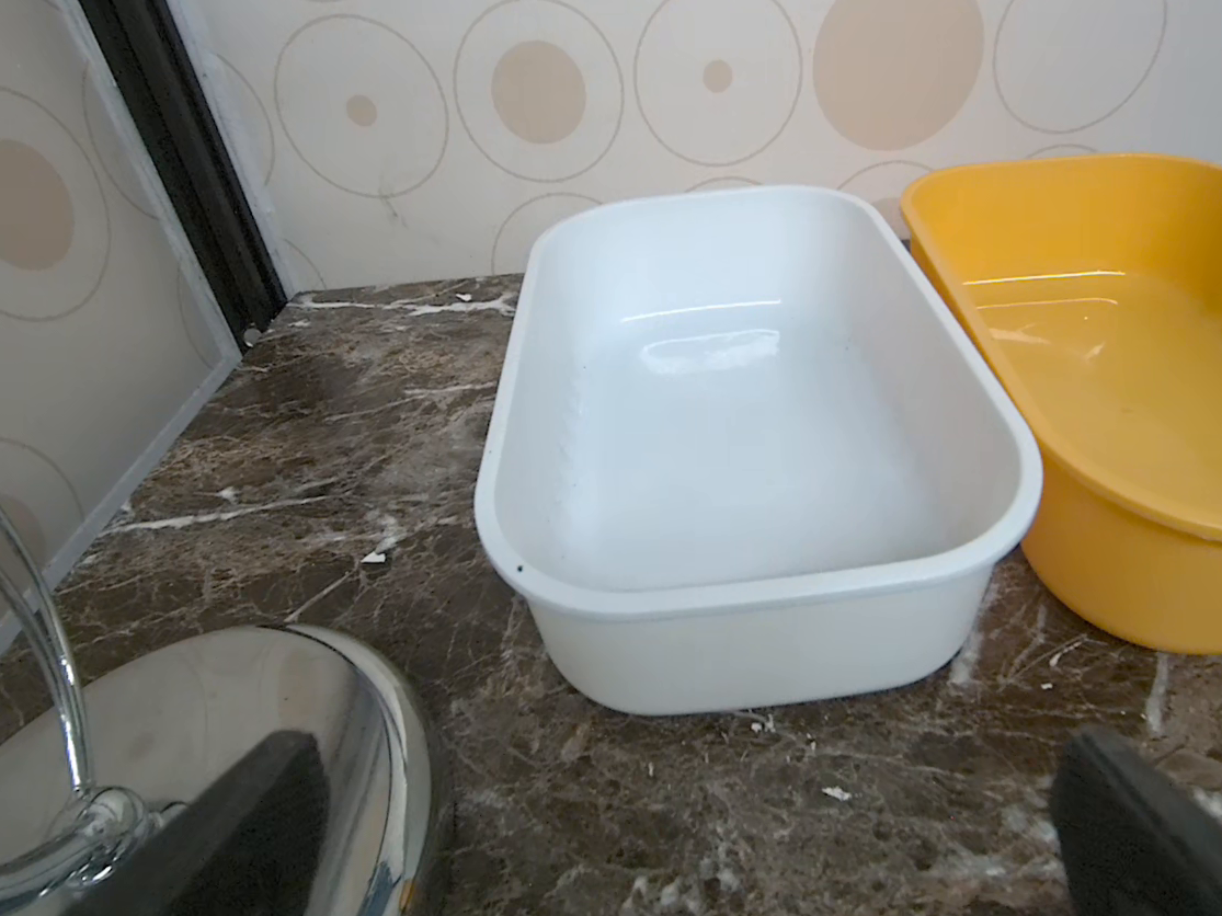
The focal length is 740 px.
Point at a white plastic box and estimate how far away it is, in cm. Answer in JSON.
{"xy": [756, 489], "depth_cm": 30.1}
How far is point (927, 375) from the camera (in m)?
0.278
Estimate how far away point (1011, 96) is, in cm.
46.8
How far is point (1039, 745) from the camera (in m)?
0.210
